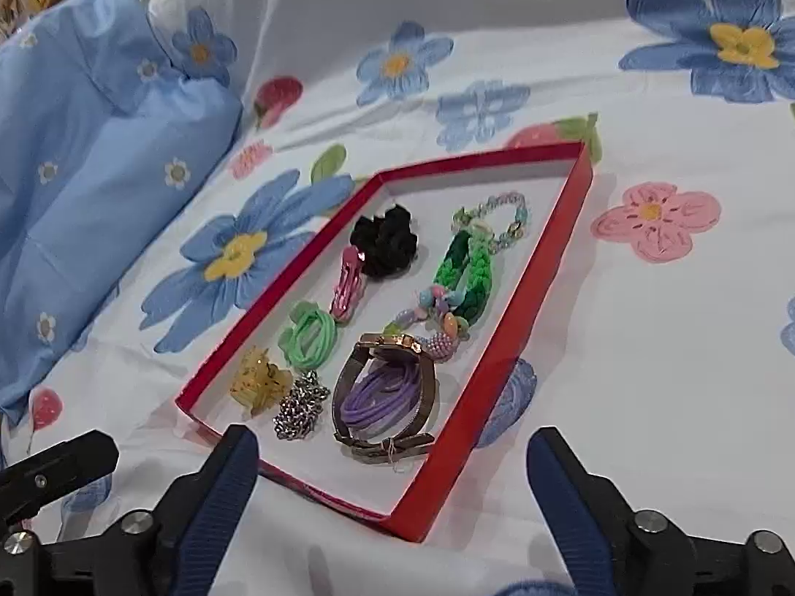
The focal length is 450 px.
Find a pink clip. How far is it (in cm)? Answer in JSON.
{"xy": [347, 280], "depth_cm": 32.5}
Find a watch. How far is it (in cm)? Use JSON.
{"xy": [387, 396], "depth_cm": 22.7}
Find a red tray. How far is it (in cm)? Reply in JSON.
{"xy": [533, 294], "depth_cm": 22.9}
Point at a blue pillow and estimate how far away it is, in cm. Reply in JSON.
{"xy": [51, 192], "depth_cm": 63.0}
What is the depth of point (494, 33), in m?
0.460
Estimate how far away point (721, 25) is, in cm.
30.8
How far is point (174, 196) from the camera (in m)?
0.636
